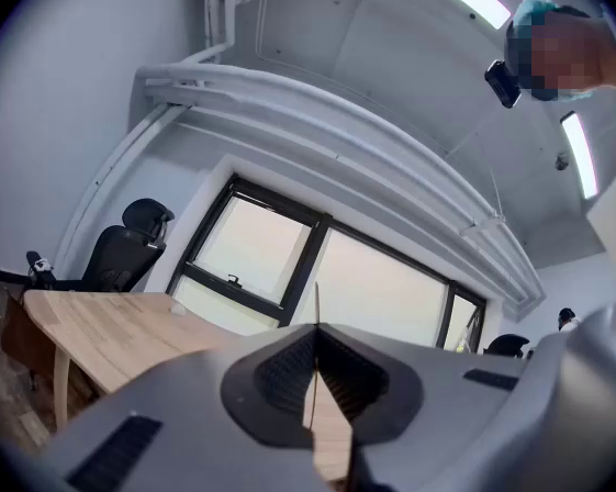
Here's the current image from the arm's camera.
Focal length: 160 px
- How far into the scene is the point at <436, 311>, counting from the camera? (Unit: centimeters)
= 143.5
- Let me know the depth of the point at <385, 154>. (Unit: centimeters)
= 84.2
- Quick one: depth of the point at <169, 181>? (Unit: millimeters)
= 914
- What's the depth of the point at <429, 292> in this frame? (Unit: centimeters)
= 146.9
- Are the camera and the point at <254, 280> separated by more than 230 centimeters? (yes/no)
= No
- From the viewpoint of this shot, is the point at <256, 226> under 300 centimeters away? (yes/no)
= Yes
